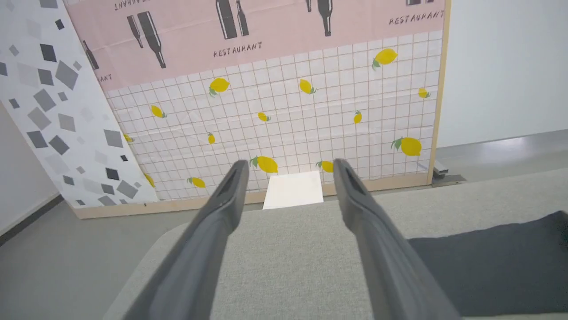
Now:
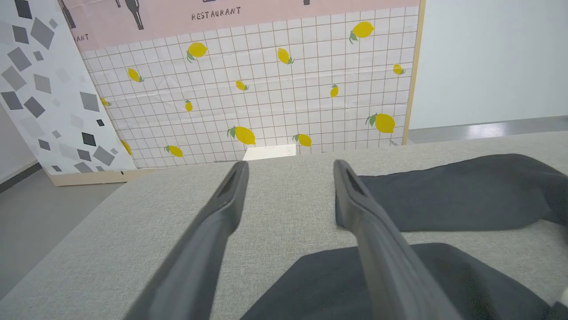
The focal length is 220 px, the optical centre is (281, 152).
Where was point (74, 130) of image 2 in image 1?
[98, 166]
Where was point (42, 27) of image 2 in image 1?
[66, 69]
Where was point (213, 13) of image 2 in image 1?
[234, 49]
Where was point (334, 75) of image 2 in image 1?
[357, 102]
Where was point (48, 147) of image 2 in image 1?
[72, 183]
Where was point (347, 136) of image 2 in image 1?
[372, 160]
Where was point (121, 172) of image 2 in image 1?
[144, 204]
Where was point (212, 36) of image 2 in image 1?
[234, 71]
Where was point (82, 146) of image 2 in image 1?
[106, 180]
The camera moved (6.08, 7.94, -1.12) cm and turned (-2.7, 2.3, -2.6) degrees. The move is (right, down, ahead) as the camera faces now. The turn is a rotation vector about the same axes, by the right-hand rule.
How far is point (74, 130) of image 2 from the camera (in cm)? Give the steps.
In image 1: (98, 166)
Lens distortion: too large to triangulate
Estimated depth ≈ 100.0 cm
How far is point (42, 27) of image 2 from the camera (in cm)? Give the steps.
In image 1: (66, 69)
Lens distortion: too large to triangulate
Estimated depth ≈ 78.1 cm
